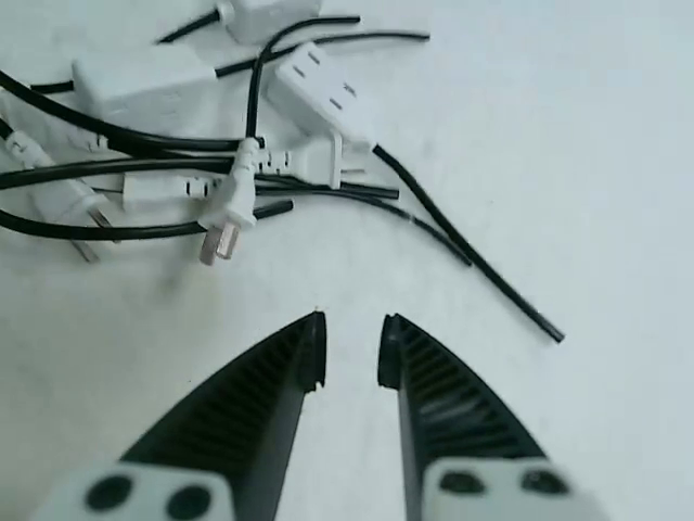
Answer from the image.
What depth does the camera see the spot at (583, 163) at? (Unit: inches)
11.4 inches
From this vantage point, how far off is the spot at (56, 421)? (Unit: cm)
16.7 centimetres
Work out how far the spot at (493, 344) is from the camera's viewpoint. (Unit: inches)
9.1 inches
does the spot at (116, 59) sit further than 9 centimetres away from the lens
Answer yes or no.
yes
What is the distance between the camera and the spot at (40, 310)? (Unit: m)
0.177 metres
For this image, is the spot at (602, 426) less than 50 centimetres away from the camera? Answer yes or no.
yes
